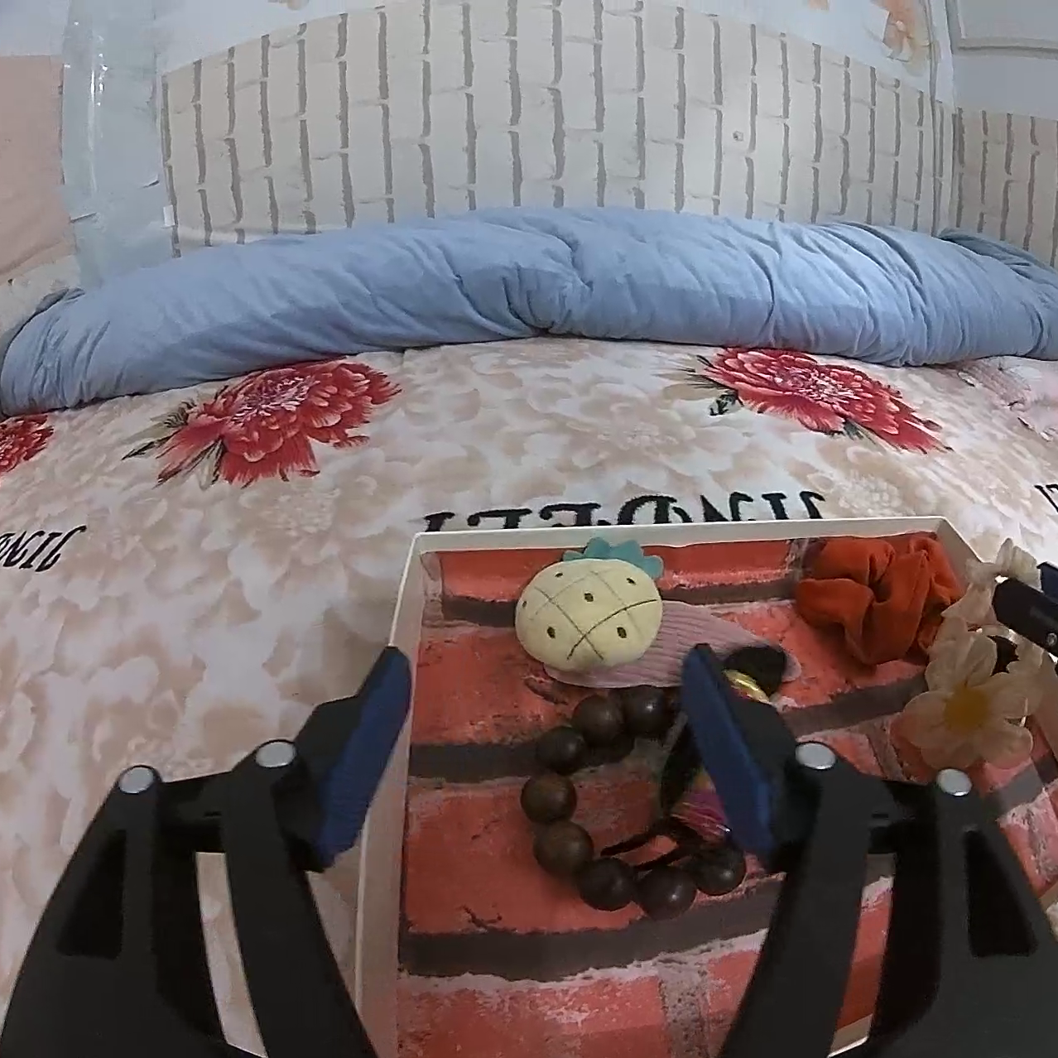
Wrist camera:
Comparing how far the pineapple plush clip and the floral fleece blanket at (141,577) are from the camera, the nearer is the pineapple plush clip.
The pineapple plush clip measures 0.059 metres across.
